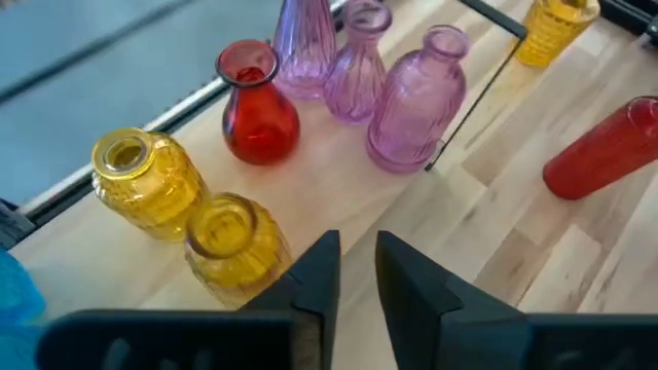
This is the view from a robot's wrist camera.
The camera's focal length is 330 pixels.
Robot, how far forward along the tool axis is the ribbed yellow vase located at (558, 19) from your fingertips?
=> The ribbed yellow vase located at (558, 19) is 337 mm ahead.
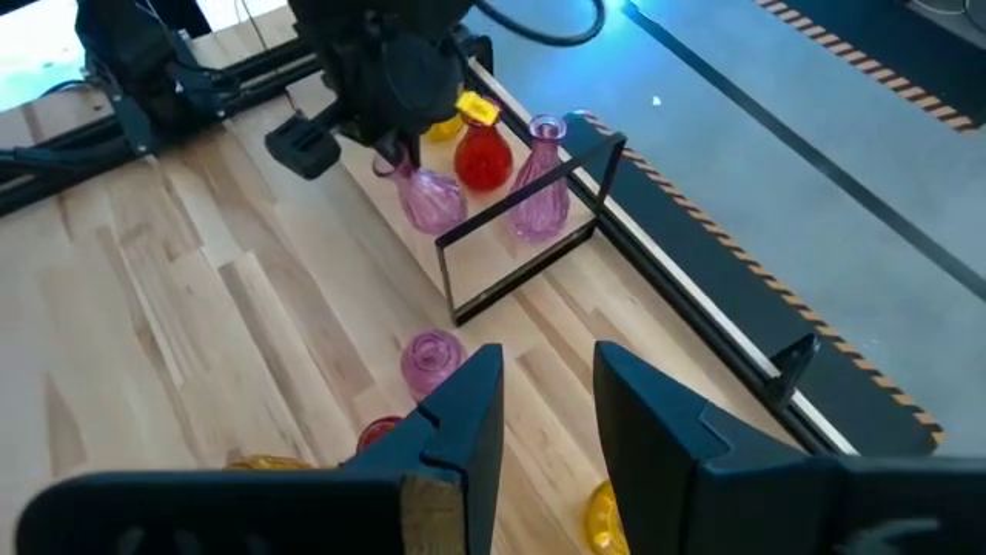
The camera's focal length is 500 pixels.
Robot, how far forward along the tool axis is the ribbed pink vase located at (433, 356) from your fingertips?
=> The ribbed pink vase located at (433, 356) is 280 mm ahead.
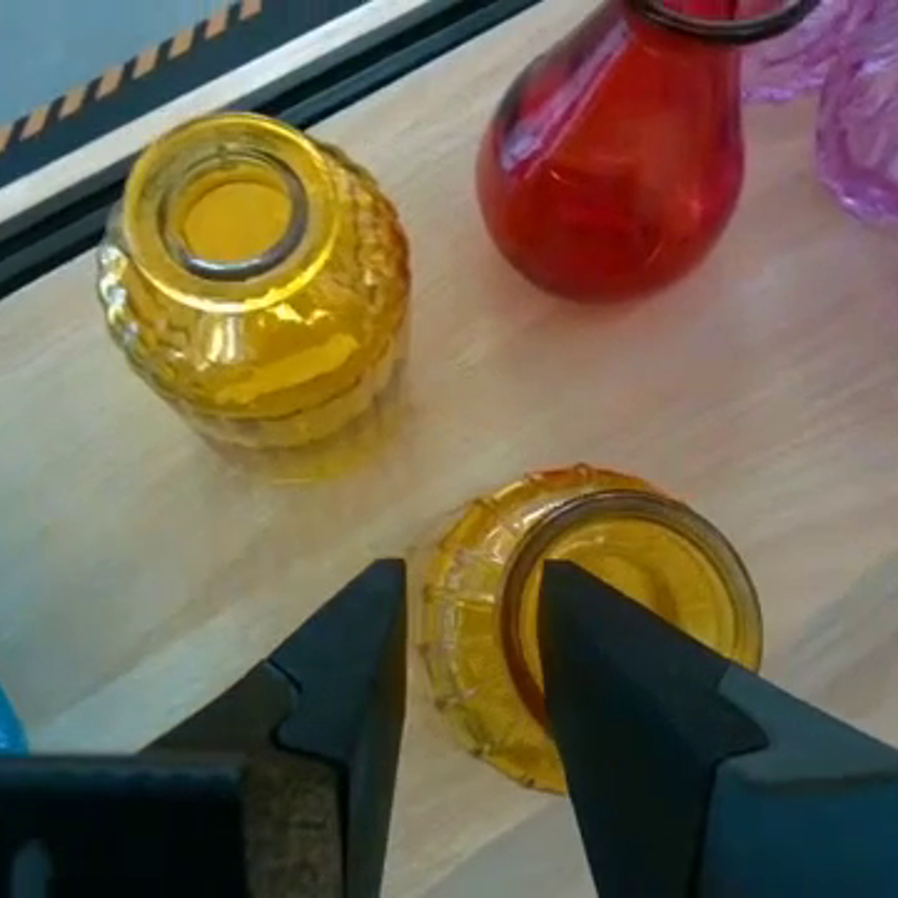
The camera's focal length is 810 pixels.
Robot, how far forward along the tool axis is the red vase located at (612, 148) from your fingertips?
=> The red vase located at (612, 148) is 95 mm ahead.
